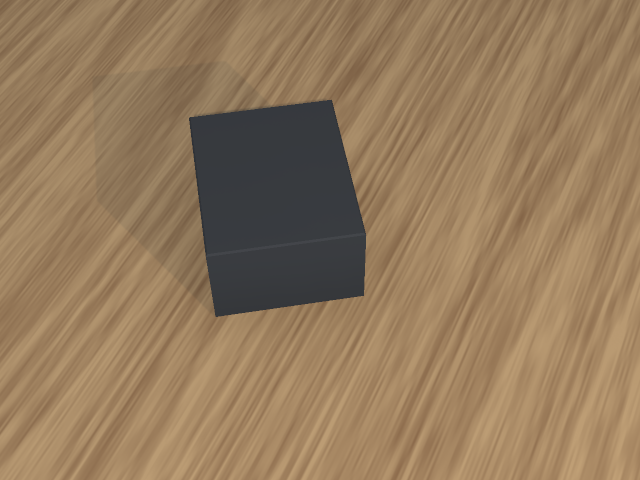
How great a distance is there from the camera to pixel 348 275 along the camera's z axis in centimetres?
45.4

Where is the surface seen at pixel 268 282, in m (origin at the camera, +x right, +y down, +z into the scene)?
(-0.023, 0.019, 0.448)

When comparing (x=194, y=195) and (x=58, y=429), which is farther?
(x=194, y=195)

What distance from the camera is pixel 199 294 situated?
18.55 inches

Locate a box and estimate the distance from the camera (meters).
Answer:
(277, 208), 0.443 meters

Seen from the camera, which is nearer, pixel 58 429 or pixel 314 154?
pixel 58 429

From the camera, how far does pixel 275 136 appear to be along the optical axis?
0.47m

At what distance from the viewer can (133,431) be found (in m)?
0.43

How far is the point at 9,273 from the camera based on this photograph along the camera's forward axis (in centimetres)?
48.0

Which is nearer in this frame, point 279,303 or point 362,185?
point 279,303

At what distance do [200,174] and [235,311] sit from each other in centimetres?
6.4

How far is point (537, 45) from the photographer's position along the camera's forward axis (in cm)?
58.0

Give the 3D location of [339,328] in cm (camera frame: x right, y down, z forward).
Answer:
(0.9, 4.0, 45.8)

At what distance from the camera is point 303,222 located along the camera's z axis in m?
0.44

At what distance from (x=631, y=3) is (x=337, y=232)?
0.28 metres

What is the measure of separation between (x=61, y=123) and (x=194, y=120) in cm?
10.4

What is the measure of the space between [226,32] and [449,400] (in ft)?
0.89

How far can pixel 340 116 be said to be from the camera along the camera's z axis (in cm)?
54.5
